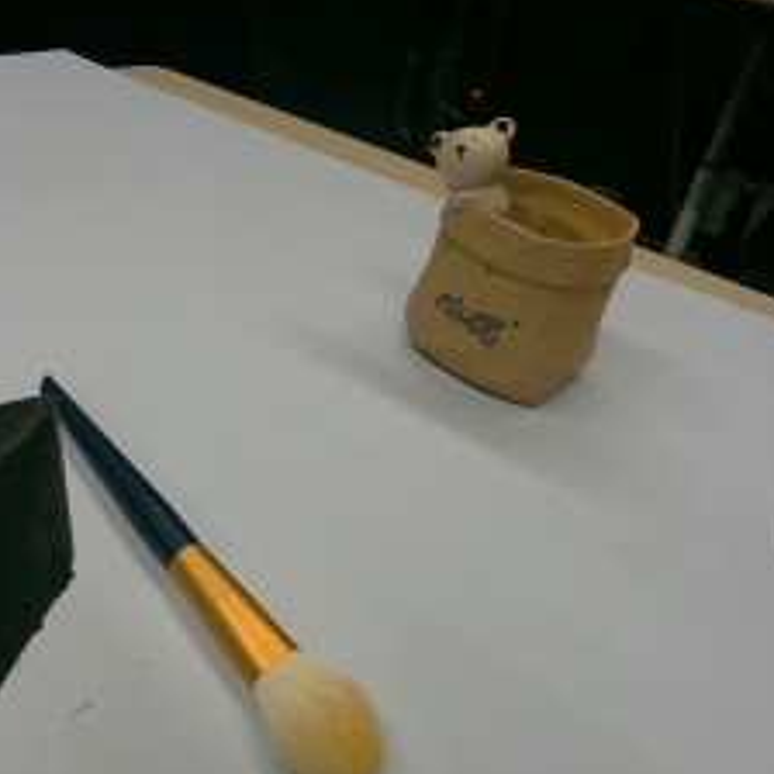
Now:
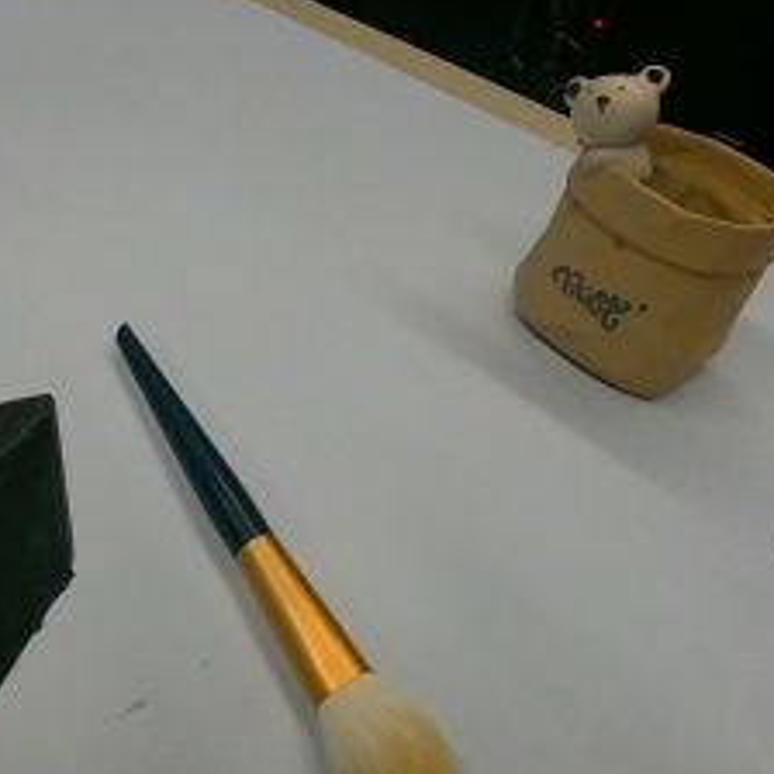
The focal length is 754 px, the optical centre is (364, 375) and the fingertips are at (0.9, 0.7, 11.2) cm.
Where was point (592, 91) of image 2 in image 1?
[452, 142]
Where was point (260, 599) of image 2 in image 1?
[193, 600]
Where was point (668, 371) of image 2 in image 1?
[546, 379]
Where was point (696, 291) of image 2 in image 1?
[558, 305]
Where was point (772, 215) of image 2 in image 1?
[614, 236]
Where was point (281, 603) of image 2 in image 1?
[213, 600]
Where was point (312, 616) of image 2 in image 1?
[242, 608]
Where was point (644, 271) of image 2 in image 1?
[512, 291]
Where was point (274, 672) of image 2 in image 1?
[211, 664]
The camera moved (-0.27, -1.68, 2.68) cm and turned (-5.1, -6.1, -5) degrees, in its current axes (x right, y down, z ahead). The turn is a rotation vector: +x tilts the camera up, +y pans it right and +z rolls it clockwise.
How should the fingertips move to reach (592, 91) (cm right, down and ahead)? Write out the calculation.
Same point in image 1: (452, 142)
Lens distortion: small
Without the rotation = (452, 142) rotated by (5.1, 6.1, 5) degrees = (563, 73)
Shift in x = 563 - 592 = -29 px
Pixels from centre = 563 - 364 = 199 px
Depth = (focal length * move right - pixels from centre * move ahead) / shift = (754 * (-0.27) - 199 * 2.68) / (-29) = (-203.58 - 533.32) / (-29) = -736.9 / (-29) = 25.4 cm
Right of the camera = (x - centre x) * depth / focal length = (592 - 364) * 25.4 / 754 = 7.7 cm
Down from the camera = (y - centre y) * depth / focal length = (91 - 375) * 25.4 / 754 = -9.6 cm
From the fingertips = (right, down, depth) - fingertips = (7.7, -9.6, 25.4) - (0.9, 0.7, 11.2) = (6.8, -10.3, 14.2) cm
Is that point where the fingertips would close? no
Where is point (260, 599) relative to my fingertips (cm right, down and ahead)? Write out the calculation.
Same point in image 1: (193, 600)
Lens distortion: small
Without the rotation = (193, 600) rotated by (5.1, 6.1, 5) degrees = (263, 514)
Shift in y = 514 - 599 = -85 px
Pixels from centre = 514 - 375 = 139 px
Depth = (focal length * move down - pixels from centre * move ahead) / shift = (754 * (-1.68) - 139 * 2.68) / (-85) = (-1266.72 - 372.52) / (-85) = -1639.24 / (-85) = 19.3 cm
Right of the camera = (x - centre x) * depth / focal length = (260 - 364) * 19.3 / 754 = -2.7 cm
Down from the camera = (y - centre y) * depth / focal length = (599 - 375) * 19.3 / 754 = 5.7 cm
From the fingertips = (right, down, depth) - fingertips = (-2.7, 5.7, 19.3) - (0.9, 0.7, 11.2) = (-3.6, 5.0, 8.1) cm
Is that point where the fingertips would close? no
